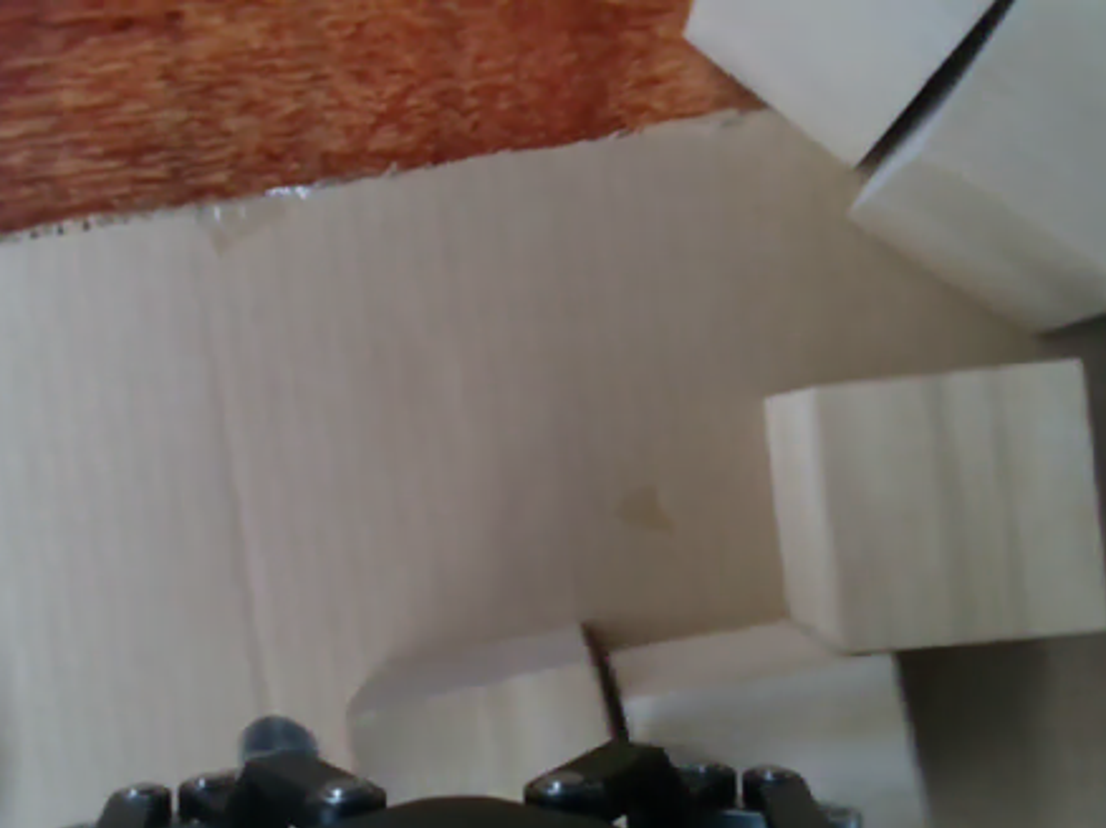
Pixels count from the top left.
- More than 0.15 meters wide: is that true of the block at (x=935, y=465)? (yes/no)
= No
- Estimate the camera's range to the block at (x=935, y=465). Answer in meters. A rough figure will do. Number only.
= 0.25
